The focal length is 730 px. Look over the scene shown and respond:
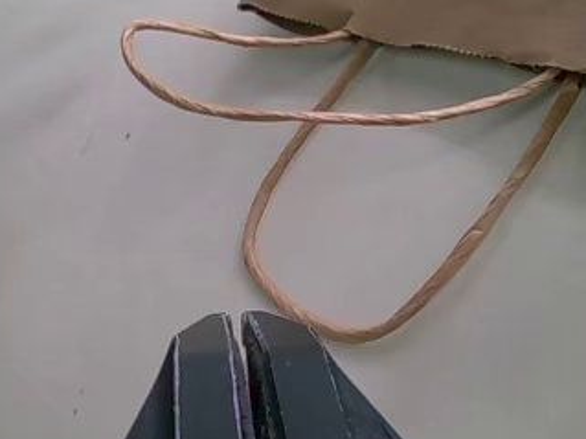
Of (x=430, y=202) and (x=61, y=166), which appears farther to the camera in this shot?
(x=61, y=166)

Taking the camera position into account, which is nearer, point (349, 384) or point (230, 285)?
point (349, 384)

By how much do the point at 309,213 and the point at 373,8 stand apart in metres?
0.076

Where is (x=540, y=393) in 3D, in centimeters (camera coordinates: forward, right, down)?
(16.8, 5.4, 3.9)

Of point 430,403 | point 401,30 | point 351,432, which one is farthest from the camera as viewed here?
point 401,30

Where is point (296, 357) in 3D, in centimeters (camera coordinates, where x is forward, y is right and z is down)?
(7.9, 0.0, 1.5)

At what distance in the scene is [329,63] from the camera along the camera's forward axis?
10.34 inches

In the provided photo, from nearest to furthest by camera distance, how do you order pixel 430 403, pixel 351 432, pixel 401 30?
1. pixel 351 432
2. pixel 430 403
3. pixel 401 30

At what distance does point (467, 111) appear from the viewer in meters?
0.221

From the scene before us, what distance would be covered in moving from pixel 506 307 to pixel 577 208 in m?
0.031

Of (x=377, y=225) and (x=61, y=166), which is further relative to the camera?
(x=61, y=166)

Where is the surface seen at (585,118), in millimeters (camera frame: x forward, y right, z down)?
(204, 75, -26)

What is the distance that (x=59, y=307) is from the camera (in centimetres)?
25.2

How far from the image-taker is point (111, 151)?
0.290 meters

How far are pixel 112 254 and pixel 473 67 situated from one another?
0.133 meters

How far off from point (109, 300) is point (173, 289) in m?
0.027

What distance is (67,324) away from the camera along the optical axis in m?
0.245

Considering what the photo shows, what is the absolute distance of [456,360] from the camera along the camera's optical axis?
7.06 inches

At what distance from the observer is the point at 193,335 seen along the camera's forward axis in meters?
0.081

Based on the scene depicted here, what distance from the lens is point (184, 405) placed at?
70 millimetres

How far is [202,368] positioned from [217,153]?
0.190 m

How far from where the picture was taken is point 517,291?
0.184 m

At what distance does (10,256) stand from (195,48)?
0.115 meters
